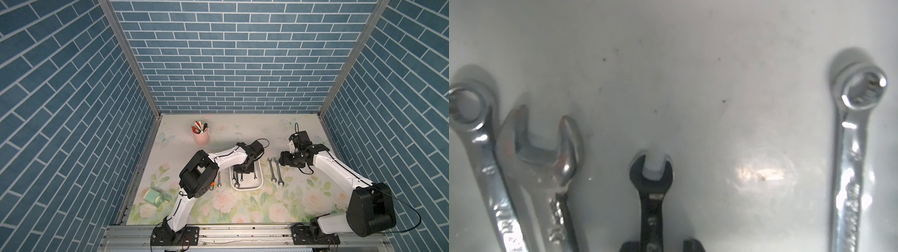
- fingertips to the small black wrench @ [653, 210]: 2 millimeters to the left, then 17 millimeters up, then 1 millimeter back
